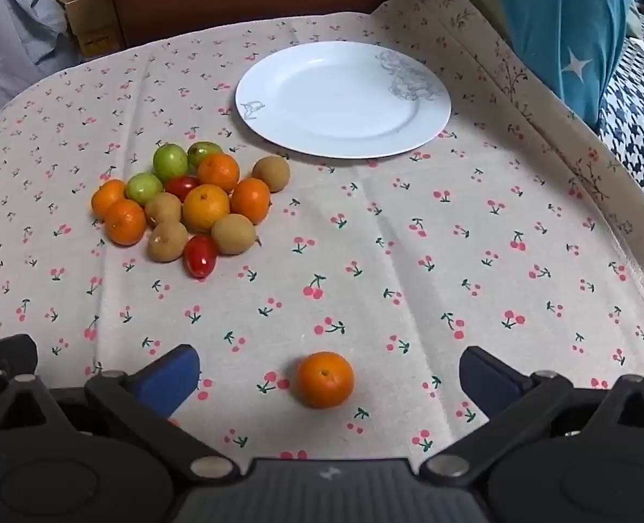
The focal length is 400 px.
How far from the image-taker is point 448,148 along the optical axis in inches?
12.80

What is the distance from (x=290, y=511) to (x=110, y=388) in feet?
0.177

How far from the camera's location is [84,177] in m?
0.317

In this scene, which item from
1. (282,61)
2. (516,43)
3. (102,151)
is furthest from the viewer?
(282,61)

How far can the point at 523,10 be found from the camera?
263 millimetres

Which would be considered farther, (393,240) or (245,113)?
(245,113)

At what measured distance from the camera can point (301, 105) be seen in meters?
0.358

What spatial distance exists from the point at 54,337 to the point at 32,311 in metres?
0.036

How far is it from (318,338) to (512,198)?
193 millimetres

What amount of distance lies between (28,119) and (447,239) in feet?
1.618

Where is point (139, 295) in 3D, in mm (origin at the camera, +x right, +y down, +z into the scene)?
(-122, 23, 250)

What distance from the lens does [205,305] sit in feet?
0.805

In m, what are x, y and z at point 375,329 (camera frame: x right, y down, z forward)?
(0.031, 0.040, 0.234)

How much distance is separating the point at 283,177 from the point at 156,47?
32.7 centimetres

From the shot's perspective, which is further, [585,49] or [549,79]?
[549,79]

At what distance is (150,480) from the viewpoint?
0.051m

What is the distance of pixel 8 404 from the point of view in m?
0.063

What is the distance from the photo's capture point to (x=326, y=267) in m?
0.261

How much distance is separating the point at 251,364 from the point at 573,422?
18.1cm

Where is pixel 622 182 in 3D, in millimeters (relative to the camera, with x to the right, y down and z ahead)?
(233, -61, 244)

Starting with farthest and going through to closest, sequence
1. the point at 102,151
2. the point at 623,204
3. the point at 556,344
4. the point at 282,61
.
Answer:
1. the point at 282,61
2. the point at 102,151
3. the point at 623,204
4. the point at 556,344

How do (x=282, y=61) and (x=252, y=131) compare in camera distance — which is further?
(x=282, y=61)

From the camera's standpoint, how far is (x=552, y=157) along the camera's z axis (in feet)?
0.971
